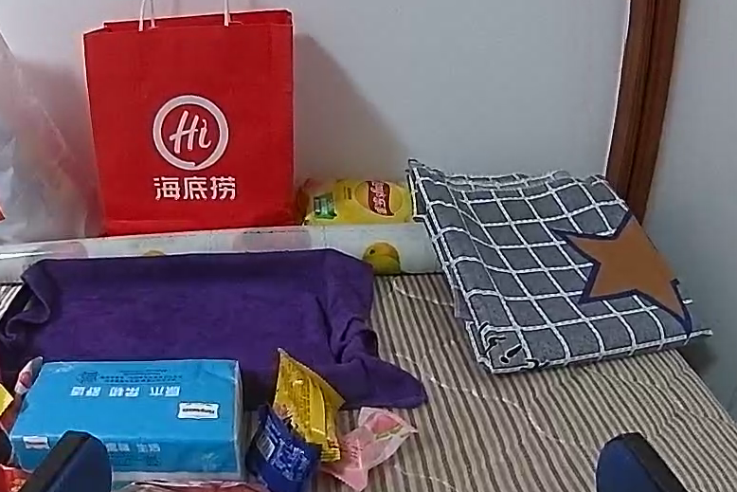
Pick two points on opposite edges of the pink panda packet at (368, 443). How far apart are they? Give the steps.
Physical size ≈ 6.1 cm
Edge pixels: (340, 480), (393, 412)
Apparent size = √((393 − 340)² + (480 − 412)²) = 86 px
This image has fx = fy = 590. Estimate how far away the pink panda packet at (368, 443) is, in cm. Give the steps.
Depth = focal length × physical size / apparent size = 590 × 6.1 / 86 = 41.8 cm
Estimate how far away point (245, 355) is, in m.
0.507
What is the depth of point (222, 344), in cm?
51.9
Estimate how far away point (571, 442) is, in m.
0.428
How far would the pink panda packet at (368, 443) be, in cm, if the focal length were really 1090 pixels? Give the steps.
Depth = focal length × physical size / apparent size = 1090 × 6.1 / 86 = 77.3 cm
